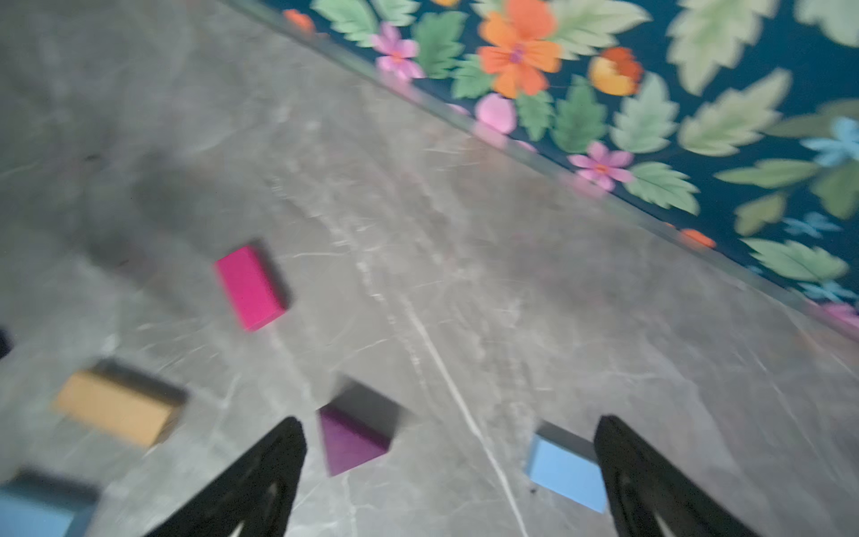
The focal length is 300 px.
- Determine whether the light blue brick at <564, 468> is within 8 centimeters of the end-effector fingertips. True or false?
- False
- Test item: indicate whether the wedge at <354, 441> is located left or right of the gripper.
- Left
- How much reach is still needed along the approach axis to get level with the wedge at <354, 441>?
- 2.9 inches
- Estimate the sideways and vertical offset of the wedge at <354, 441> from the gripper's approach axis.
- Left by 2.2 inches and down by 4.3 inches
